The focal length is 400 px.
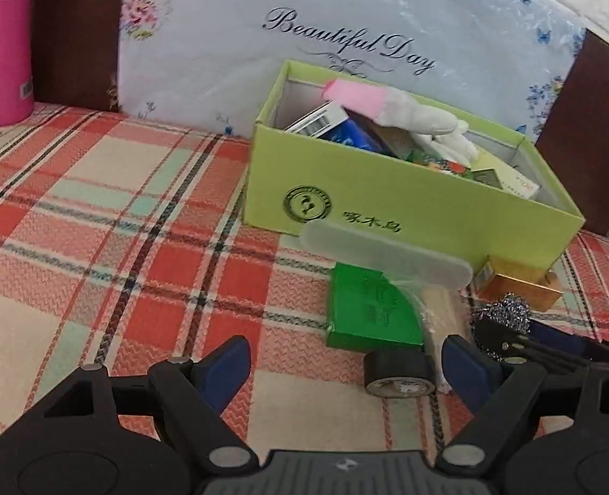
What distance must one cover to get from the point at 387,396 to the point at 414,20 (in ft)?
1.09

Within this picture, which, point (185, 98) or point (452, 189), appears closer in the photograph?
point (452, 189)

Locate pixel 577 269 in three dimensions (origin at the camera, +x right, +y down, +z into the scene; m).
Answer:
(0.309, 0.026, 0.374)

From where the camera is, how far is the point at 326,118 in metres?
0.29

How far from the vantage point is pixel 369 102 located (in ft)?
1.10

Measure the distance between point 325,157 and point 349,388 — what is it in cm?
15.0

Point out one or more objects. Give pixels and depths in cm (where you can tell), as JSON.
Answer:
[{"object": "pink bottle", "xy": [7, 43]}, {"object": "black tape roll", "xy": [398, 372], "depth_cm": 21.2}]

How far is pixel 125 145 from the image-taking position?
1.166ft

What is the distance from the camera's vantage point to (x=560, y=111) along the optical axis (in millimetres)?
369

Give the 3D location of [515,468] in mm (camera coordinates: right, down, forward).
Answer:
(33, 37, 50)

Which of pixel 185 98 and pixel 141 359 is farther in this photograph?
pixel 185 98

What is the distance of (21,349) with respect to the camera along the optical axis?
0.620ft

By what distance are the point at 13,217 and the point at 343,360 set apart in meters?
0.28

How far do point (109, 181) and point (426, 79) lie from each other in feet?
1.05

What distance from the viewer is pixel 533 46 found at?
326 millimetres

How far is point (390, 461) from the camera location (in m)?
0.06

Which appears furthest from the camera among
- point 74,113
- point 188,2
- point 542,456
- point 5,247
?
point 74,113

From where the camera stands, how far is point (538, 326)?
248 millimetres
